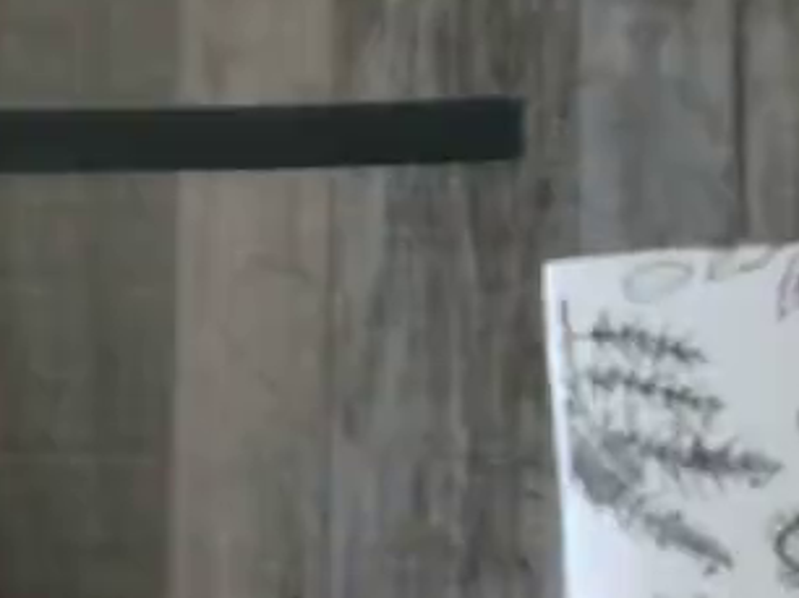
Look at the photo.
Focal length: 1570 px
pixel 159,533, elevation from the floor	0 cm
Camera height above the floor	45 cm
